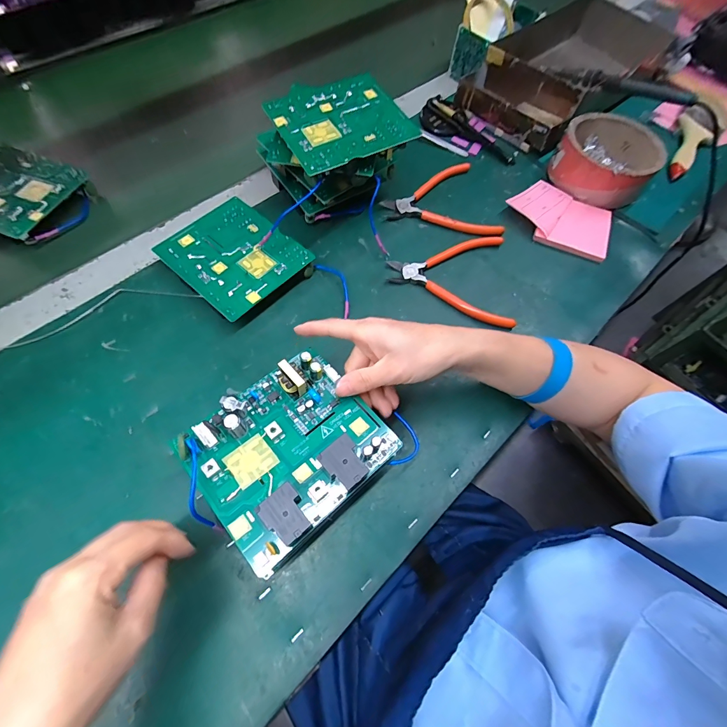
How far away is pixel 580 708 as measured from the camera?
0.158m

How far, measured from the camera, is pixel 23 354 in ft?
1.120

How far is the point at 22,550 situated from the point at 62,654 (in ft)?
0.570

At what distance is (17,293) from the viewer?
37.1cm

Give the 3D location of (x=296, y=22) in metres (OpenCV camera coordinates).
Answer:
(-0.142, -0.722, 0.758)

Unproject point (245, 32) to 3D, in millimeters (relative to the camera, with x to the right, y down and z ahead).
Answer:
(-230, -644, 696)

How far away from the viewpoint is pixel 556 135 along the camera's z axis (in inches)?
18.64

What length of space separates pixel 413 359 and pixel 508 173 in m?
0.377

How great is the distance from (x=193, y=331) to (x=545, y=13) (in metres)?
0.678

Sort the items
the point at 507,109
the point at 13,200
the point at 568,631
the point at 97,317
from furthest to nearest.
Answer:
the point at 507,109 > the point at 13,200 > the point at 97,317 > the point at 568,631

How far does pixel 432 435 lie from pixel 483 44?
1.845 ft

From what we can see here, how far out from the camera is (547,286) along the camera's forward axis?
1.350ft

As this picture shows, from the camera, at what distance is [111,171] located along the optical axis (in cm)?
49.5

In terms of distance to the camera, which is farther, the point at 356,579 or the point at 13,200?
the point at 13,200

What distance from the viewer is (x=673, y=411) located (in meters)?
0.270

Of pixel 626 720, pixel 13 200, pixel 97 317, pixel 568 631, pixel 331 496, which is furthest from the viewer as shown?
pixel 13 200

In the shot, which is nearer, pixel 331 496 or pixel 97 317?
pixel 331 496

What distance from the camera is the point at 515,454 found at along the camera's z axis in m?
1.047

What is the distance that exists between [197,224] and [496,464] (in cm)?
99.8

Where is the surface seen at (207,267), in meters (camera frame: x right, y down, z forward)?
(-0.161, -0.099, 0.370)

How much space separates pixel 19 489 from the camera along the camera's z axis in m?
0.291

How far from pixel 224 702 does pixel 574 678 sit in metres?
0.225

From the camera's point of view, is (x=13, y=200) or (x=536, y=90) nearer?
(x=13, y=200)
